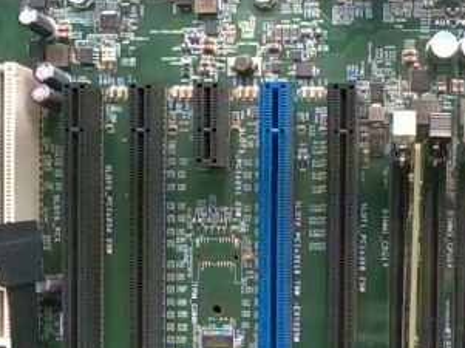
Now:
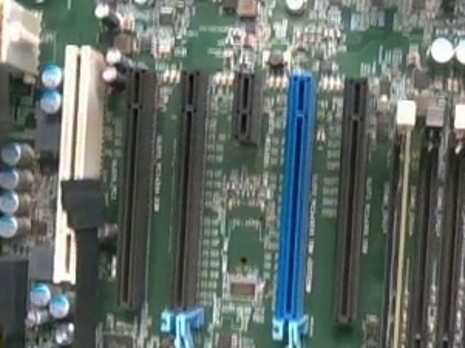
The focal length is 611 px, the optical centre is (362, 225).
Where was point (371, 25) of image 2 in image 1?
[357, 17]
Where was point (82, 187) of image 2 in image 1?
[14, 233]
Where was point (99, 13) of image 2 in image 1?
[25, 18]
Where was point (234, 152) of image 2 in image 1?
[198, 178]
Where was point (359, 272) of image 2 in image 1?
[356, 317]
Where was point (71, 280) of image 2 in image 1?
[7, 346]
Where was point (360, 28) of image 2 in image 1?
[344, 22]
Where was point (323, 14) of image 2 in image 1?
[298, 7]
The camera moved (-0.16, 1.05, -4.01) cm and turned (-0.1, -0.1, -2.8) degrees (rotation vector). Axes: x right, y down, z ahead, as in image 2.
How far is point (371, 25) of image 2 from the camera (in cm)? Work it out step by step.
In image 1: (357, 17)
Lens distortion: small
Without the rotation = (357, 17) rotated by (0.1, 0.1, 2.8) degrees = (368, 16)
Parallax in y = 16 - 25 = -9 px, too small to triangulate
Depth by eye ≈ 23.1 cm
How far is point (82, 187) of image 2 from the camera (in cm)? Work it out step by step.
In image 1: (14, 233)
Lens distortion: too large to triangulate
Depth by eye ≈ 21.4 cm
